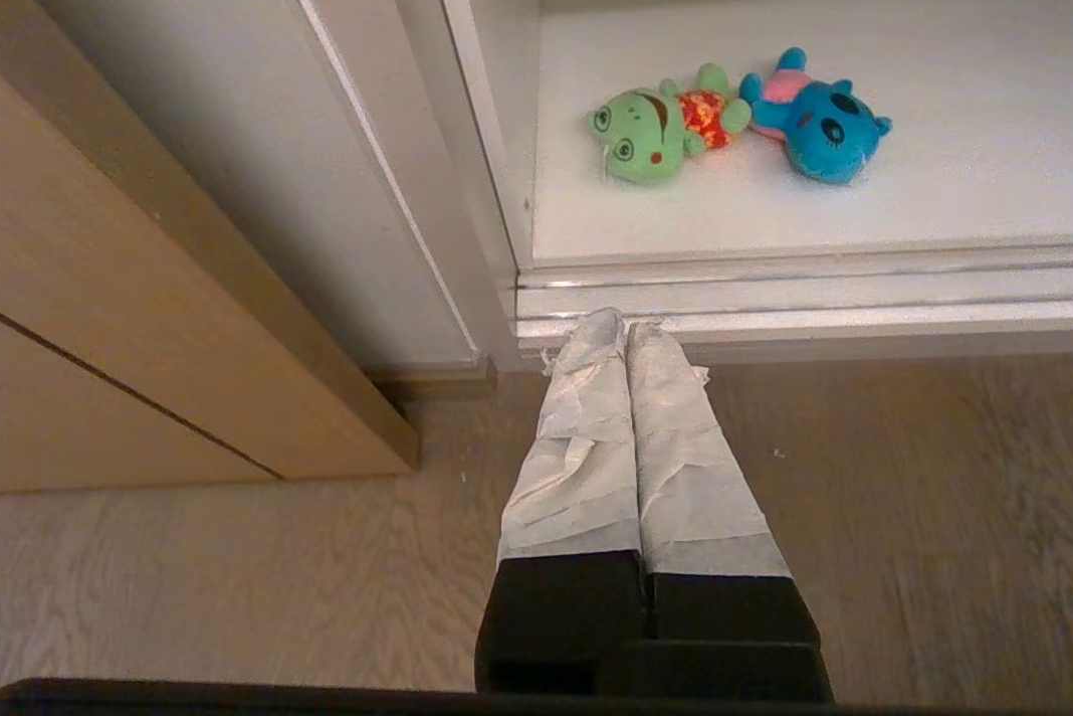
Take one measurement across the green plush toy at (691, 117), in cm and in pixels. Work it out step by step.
True span ~ 16.8 cm
Endpoints: (606, 151), (740, 98)
Span in the image = sqrt((740 - 606)**2 + (151 - 98)**2) = 144 px
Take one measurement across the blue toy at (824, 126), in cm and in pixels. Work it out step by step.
True span ~ 15.4 cm
Endpoints: (771, 76), (865, 164)
Span in the image = sqrt((865 - 771)**2 + (164 - 76)**2) = 129 px
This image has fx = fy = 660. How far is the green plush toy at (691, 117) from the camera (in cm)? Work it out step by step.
Depth = focal length * true span / span in the image = 660 * 16.8 / 144 = 77.0 cm
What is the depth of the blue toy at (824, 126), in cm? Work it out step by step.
Depth = focal length * true span / span in the image = 660 * 15.4 / 129 = 78.8 cm
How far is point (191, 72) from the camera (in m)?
0.381
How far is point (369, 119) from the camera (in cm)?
42.9
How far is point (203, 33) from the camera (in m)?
0.358
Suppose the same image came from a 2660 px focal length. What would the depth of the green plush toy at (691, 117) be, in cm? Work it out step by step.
Depth = focal length * true span / span in the image = 2660 * 16.8 / 144 = 310.3 cm
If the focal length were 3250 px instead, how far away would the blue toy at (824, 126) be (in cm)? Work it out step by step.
Depth = focal length * true span / span in the image = 3250 * 15.4 / 129 = 388.0 cm
